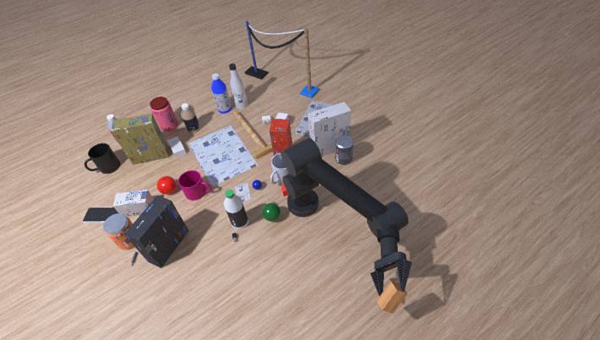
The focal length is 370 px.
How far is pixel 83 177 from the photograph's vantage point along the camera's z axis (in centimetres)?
160.8

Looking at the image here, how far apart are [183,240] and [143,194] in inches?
9.44

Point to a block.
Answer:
(177, 147)

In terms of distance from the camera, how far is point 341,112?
1.45 m

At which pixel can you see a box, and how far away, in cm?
(280, 135), 144.3 cm

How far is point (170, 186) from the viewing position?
1.48 meters

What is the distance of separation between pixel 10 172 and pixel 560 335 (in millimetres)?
2177

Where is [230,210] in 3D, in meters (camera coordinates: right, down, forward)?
(-0.240, 0.141, 1.289)

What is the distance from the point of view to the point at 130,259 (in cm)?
133.8

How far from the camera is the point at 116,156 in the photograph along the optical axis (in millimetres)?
1623

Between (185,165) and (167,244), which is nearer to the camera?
(167,244)

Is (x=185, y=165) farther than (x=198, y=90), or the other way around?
(x=198, y=90)

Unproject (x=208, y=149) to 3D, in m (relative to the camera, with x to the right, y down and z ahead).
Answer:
(-0.408, -0.090, 1.664)

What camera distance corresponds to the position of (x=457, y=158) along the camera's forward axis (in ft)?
5.04

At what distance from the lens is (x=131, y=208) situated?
4.659 ft

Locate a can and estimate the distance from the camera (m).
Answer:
(344, 149), 1.478 m

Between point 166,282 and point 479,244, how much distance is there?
1.09 meters

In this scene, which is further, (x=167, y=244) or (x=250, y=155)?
(x=250, y=155)

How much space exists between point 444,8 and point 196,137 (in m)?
1.76

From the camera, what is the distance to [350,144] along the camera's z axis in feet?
4.84
